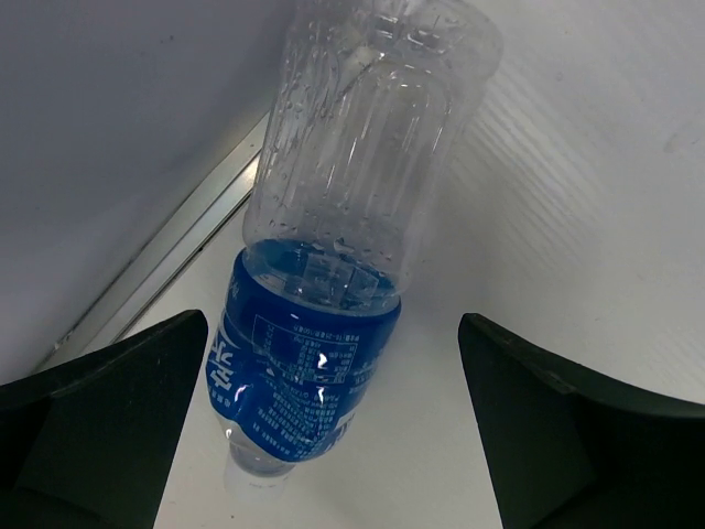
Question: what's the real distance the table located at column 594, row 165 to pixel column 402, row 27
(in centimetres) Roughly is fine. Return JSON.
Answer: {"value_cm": 9}

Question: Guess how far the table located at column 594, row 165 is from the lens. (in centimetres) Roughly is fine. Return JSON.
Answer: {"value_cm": 16}

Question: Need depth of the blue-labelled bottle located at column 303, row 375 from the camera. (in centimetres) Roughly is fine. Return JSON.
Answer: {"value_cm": 14}

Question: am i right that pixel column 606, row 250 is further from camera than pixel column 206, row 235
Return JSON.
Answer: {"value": false}

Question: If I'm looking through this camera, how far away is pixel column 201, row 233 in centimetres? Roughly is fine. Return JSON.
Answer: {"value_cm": 20}

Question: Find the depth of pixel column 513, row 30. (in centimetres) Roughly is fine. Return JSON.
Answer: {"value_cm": 15}

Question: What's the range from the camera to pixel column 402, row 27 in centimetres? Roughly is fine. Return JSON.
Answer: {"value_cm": 16}

